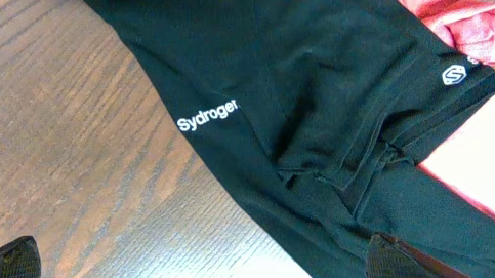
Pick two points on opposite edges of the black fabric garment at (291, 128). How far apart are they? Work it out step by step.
Real size ≈ 22.2 cm
Opposite edges: (229, 192), (407, 11)
Apparent size = √((407 − 229)² + (192 − 11)²) = 254 px
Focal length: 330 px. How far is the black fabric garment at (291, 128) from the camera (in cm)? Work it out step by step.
Distance from the camera = focal length × real size ÷ apparent size = 330 × 22.2 ÷ 254 = 28.8 cm
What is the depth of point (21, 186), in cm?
30.7
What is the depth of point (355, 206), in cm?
29.0
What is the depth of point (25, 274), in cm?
9.1
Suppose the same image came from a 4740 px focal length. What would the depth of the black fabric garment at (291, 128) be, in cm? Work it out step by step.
Distance from the camera = focal length × real size ÷ apparent size = 4740 × 22.2 ÷ 254 = 414.3 cm
